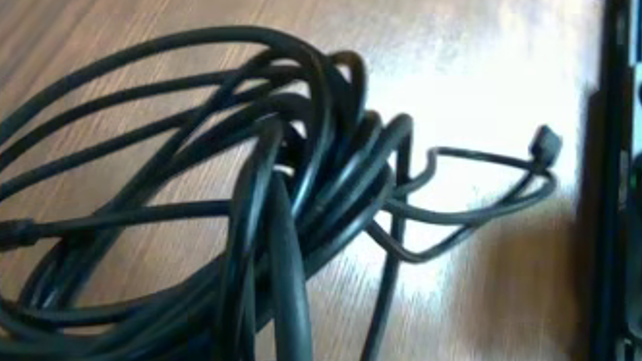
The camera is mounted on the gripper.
the spot at (470, 344) / the spot at (521, 83) distance (cm): 18
the spot at (41, 205) / the spot at (316, 321) distance (cm): 13
the spot at (583, 180) / the spot at (424, 20) distance (cm): 15
the spot at (517, 91) depth beyond the spot at (316, 321) (cm): 12
the spot at (583, 180) vs the spot at (470, 344) farther: spot at (583, 180)
